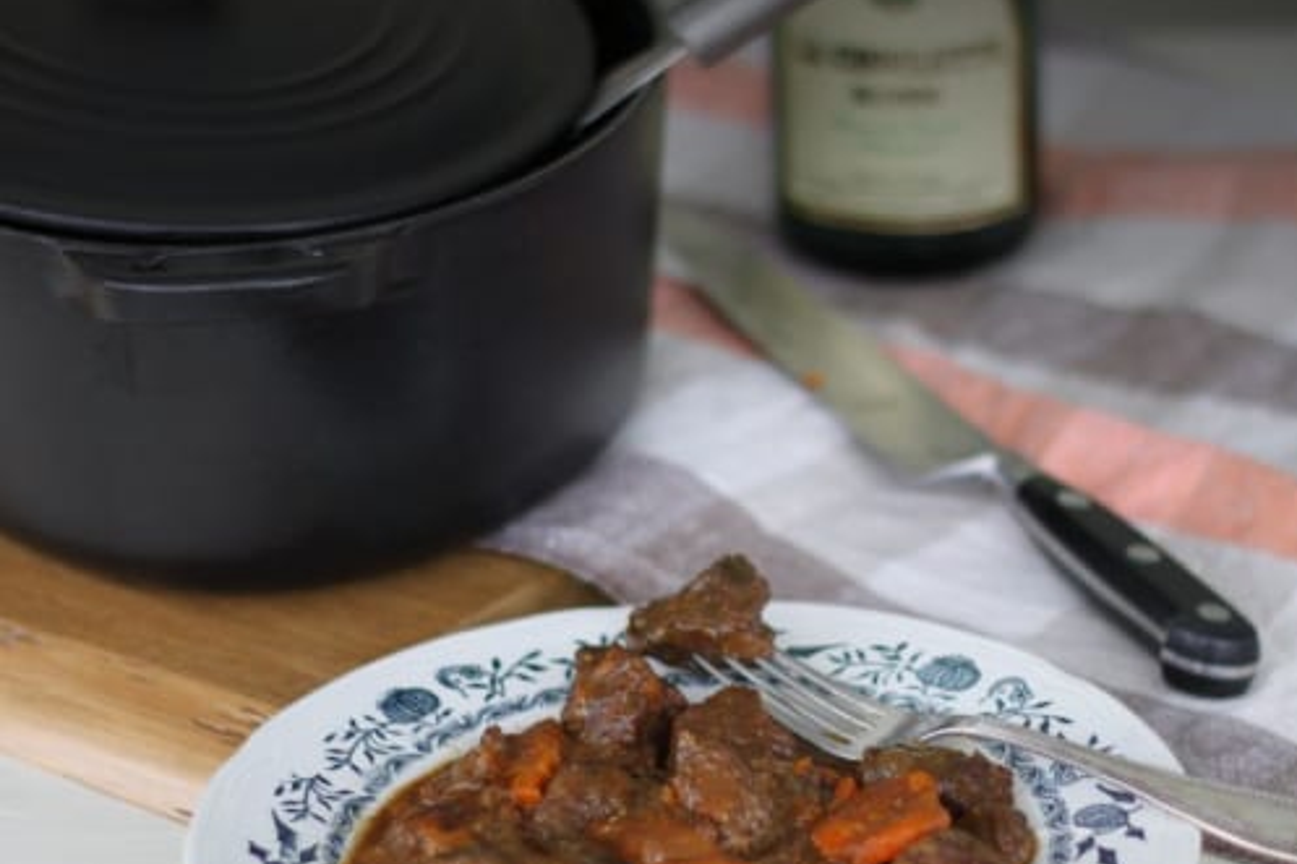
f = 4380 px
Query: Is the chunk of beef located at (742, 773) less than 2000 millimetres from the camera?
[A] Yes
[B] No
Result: A
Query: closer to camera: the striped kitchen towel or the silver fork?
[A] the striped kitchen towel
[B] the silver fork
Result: B
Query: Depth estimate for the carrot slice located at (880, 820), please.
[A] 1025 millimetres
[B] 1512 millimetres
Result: A
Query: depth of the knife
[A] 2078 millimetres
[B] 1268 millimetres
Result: B
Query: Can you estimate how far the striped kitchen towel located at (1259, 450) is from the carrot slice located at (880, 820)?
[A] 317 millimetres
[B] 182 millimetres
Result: A
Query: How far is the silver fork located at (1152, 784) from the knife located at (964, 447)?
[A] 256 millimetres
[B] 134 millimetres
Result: A
